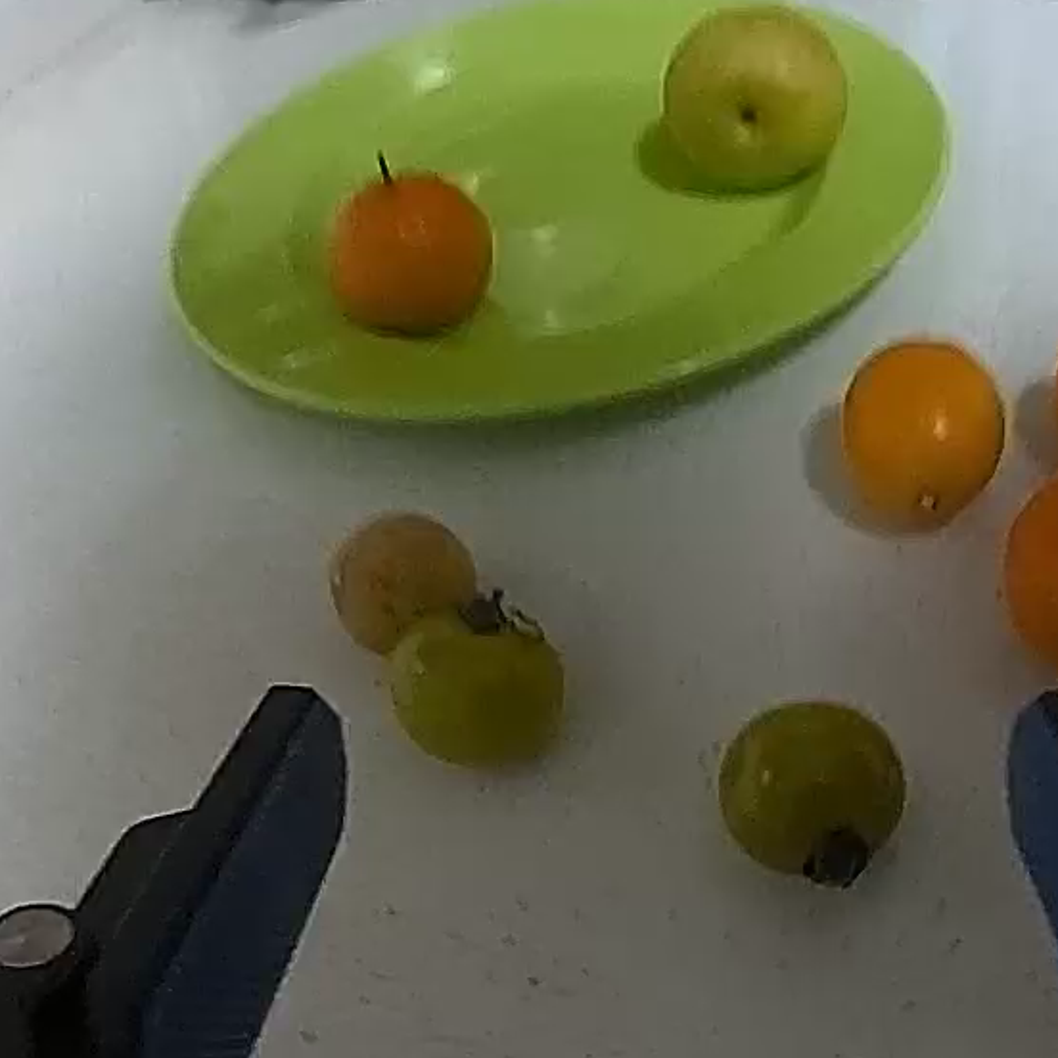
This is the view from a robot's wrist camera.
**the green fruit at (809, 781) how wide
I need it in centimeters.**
about 2.8 centimeters

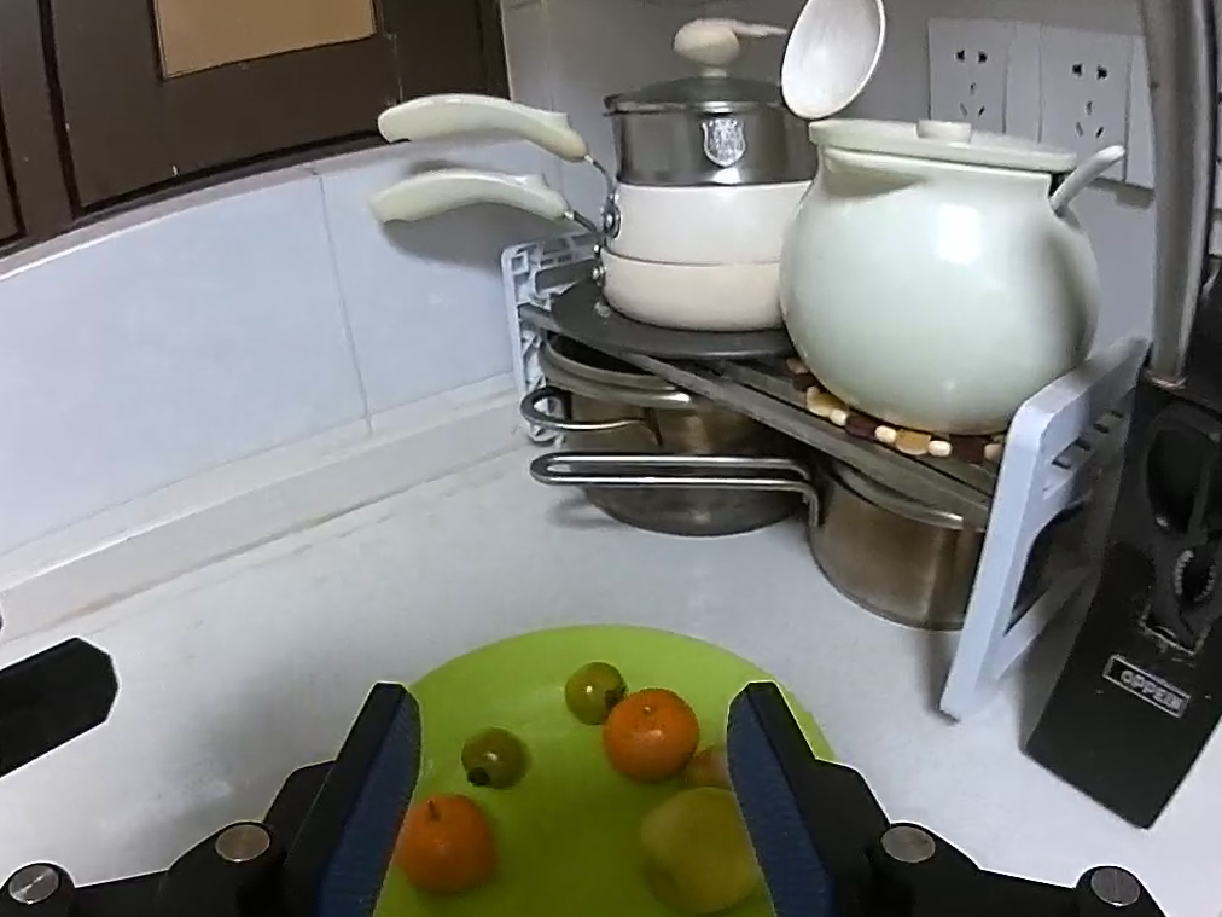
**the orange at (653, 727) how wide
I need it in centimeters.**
about 4.1 centimeters

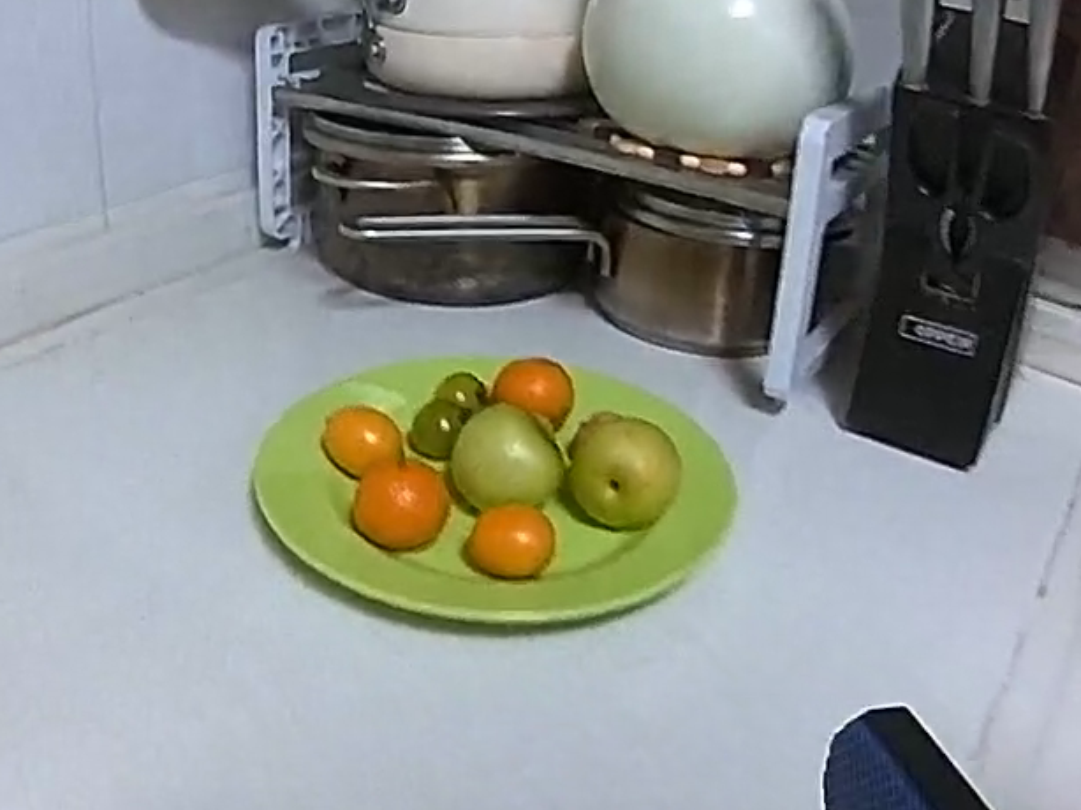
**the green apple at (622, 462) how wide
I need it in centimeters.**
about 5.0 centimeters

